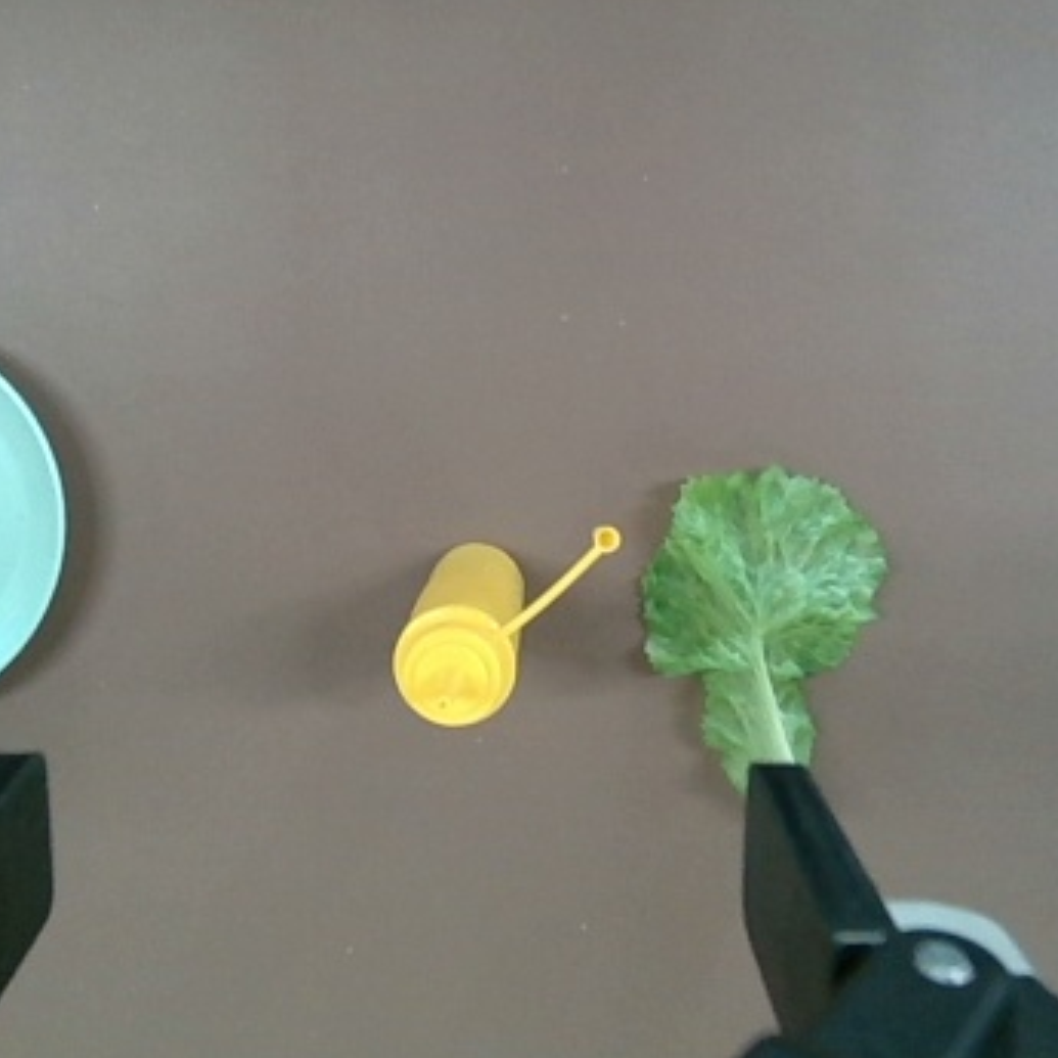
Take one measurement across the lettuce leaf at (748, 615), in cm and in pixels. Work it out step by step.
True span: about 12.6 cm
Opposite edges: (703, 714), (811, 481)
Span in pixels = sqrt((811 - 703)^2 + (714 - 481)^2) = 257 px
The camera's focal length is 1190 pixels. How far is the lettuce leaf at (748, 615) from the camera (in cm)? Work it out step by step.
Depth = focal length * true span / span in pixels = 1190 * 12.6 / 257 = 58.3 cm
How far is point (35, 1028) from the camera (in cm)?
61.6
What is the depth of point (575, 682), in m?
0.599
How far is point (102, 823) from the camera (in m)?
0.612
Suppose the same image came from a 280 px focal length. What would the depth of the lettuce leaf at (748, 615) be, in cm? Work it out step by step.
Depth = focal length * true span / span in pixels = 280 * 12.6 / 257 = 13.7 cm
